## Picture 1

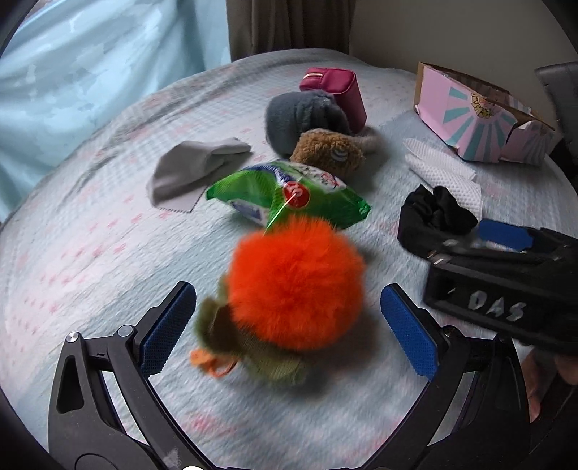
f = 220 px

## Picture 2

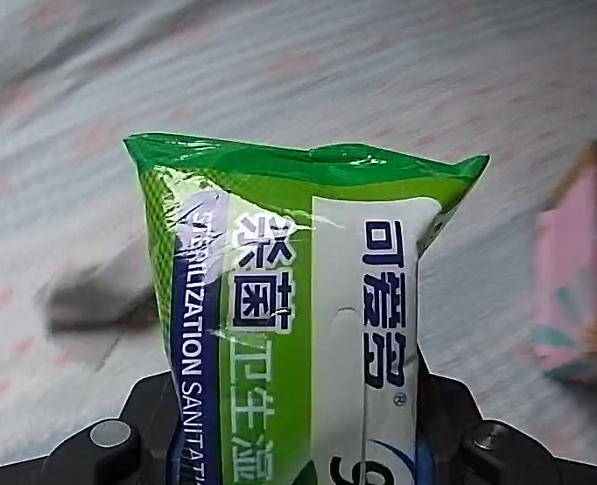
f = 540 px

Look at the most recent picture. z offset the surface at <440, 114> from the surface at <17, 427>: 5.5 in
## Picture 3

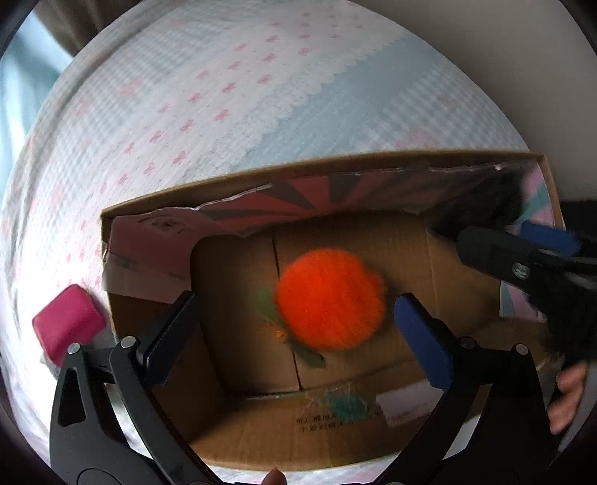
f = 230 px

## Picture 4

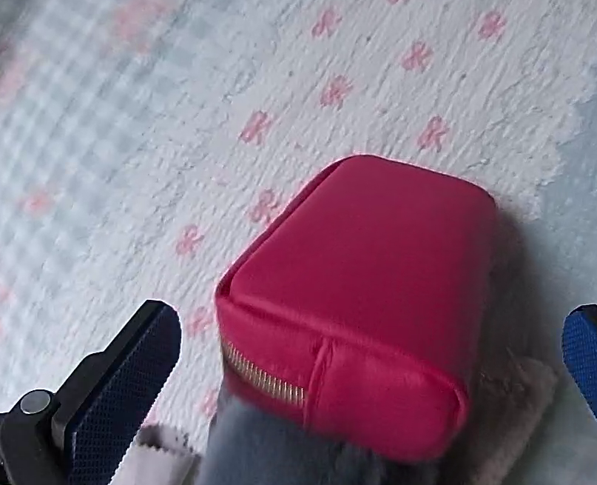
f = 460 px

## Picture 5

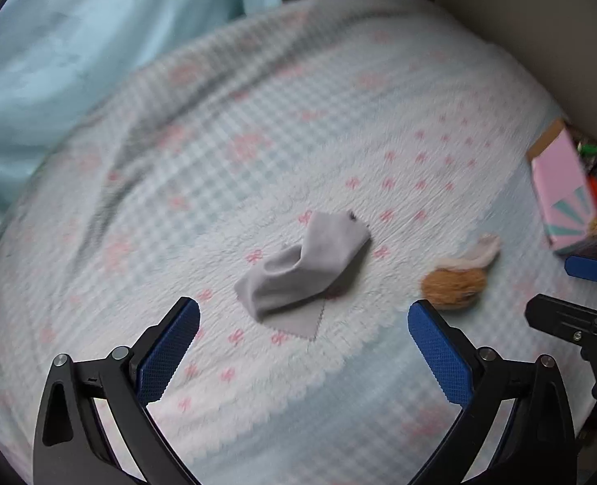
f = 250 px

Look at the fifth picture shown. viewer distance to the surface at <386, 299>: 8.6 in
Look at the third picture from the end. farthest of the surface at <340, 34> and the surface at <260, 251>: the surface at <340, 34>
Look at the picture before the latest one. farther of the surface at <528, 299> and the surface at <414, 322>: the surface at <528, 299>
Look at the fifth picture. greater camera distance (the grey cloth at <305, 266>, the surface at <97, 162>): the surface at <97, 162>
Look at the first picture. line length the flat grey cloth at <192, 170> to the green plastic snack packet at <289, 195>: 5.6 in
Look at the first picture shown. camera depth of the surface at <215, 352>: 3.5 in
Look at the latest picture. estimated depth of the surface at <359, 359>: 8.1 in
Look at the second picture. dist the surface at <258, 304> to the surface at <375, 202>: 1.0 in
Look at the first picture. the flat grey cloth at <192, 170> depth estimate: 8.4 in
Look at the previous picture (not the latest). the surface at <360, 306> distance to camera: 4.2 in
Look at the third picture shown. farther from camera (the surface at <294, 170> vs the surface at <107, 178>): the surface at <107, 178>
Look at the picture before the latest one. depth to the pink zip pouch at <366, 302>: 4.2 in
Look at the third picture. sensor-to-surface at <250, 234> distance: 7.4 in
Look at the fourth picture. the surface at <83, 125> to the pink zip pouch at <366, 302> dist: 8.1 in
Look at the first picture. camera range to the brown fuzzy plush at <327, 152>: 7.3 in
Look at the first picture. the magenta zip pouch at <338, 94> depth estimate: 8.4 in
